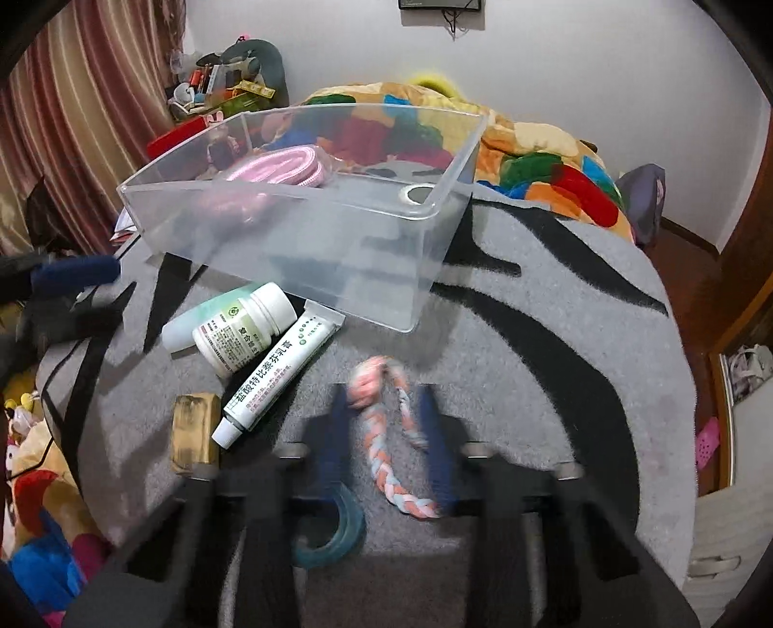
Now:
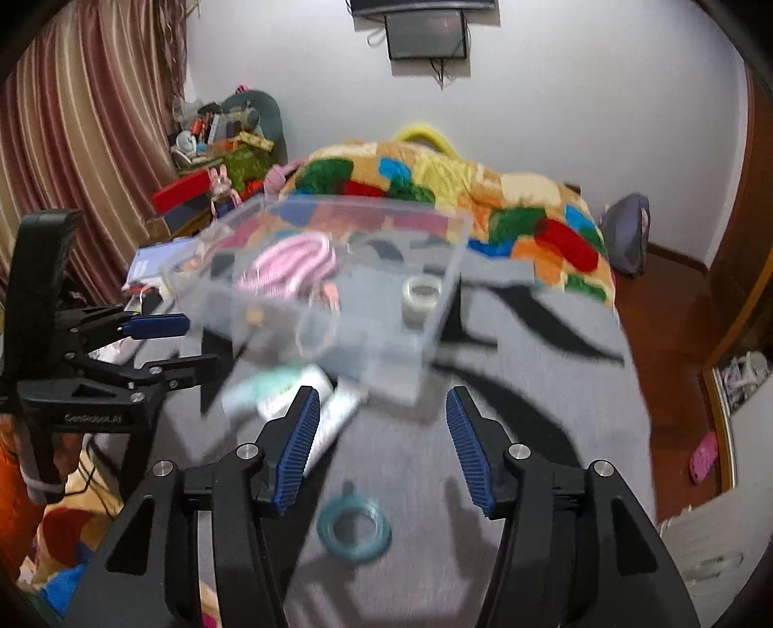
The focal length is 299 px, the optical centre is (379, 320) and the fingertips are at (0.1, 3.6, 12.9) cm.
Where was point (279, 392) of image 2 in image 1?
[225, 315]
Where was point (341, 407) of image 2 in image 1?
[306, 337]
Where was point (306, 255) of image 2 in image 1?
[286, 165]
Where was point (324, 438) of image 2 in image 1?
[280, 375]
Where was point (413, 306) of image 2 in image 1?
[409, 210]
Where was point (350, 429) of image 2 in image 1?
[318, 365]
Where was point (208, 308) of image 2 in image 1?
[173, 233]
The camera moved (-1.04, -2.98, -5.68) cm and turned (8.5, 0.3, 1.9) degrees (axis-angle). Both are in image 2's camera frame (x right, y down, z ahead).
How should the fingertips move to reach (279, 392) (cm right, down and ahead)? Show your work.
Same point in image 1: (225, 315)
Lens distortion: too large to triangulate
Depth by eye: about 18.5 cm
Right of the camera: about -6.5 cm
Down from the camera: about 4.7 cm
From the fingertips = (right, down, depth) - fingertips = (-6.5, 4.7, 18.5) - (0.1, 3.6, 12.9) = (-6.6, 1.1, 5.6) cm
Between the fingers? no
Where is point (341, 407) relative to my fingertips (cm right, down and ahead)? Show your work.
Same point in image 1: (306, 337)
Lens distortion: small
With the camera's turn undone = (306, 337) rotated by (-8.5, -0.3, -1.9) degrees = (304, 385)
Disparity in x = 304 - 341 = -37 px
Pixels from centre = 304 - 379 = -75 px
Depth = (focal length * move right - pixels from centre * move ahead) / disparity = (299 * (-1.04) - (-75) * (-5.68)) / (-37) = (-310.96 - 426) / (-37) = -736.96 / (-37) = 19.9 cm
Right of the camera: about -2.6 cm
Down from the camera: about 6.0 cm
From the fingertips = (right, down, depth) - fingertips = (-2.6, 6.0, 19.9) - (0.1, 3.6, 12.9) = (-2.7, 2.4, 7.0) cm
Between the fingers? no
